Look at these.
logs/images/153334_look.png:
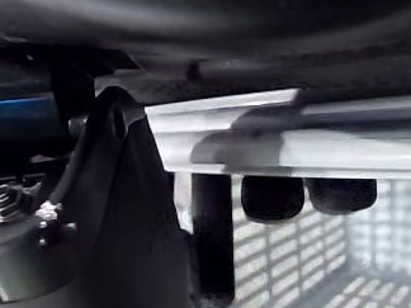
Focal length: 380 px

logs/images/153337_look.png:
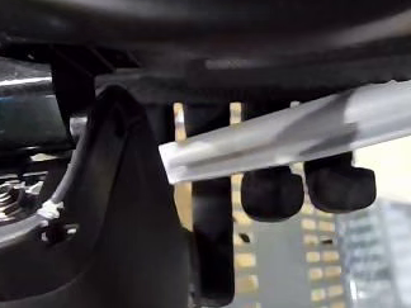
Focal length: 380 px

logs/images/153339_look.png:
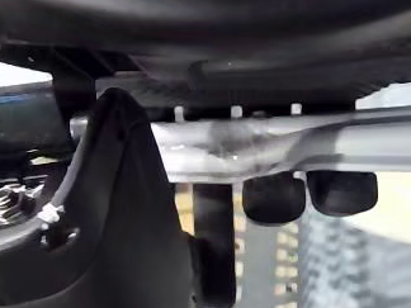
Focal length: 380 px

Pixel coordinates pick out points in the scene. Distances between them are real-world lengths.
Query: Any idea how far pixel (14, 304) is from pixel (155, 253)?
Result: 25 millimeters
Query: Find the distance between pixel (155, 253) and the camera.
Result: 72 millimeters
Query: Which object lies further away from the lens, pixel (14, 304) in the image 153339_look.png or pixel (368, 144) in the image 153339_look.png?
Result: pixel (368, 144) in the image 153339_look.png
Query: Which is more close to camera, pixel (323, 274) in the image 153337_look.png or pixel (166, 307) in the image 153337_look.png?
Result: pixel (166, 307) in the image 153337_look.png
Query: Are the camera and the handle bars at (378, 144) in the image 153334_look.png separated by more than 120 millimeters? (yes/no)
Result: no
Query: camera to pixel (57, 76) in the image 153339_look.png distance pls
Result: 61 millimeters
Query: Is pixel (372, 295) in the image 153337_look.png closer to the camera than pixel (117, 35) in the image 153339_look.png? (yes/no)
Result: no
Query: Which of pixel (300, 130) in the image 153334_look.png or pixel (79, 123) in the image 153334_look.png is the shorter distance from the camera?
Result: pixel (79, 123) in the image 153334_look.png
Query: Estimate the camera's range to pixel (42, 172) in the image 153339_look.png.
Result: 62 millimeters
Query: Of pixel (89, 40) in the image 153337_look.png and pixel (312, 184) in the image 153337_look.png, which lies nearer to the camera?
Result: pixel (89, 40) in the image 153337_look.png
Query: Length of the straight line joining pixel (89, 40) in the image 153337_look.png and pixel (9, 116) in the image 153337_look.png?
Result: 19 millimeters
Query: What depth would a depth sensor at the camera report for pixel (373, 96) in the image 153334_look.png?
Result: 81 millimeters
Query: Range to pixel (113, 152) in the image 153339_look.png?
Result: 62 millimeters
